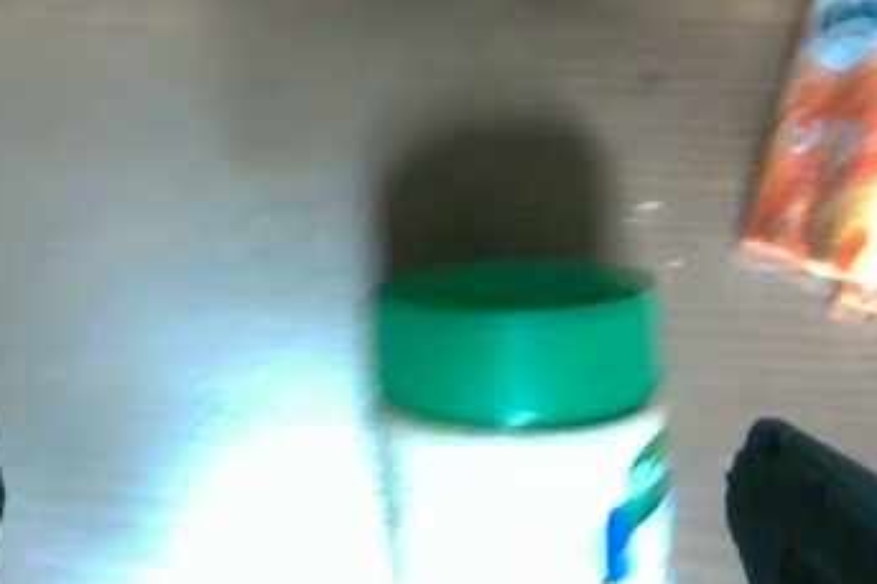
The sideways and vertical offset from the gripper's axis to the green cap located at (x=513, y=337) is 3.1 centimetres right and 2.8 centimetres down.
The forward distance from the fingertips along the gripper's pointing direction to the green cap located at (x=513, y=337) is 6.0 centimetres.
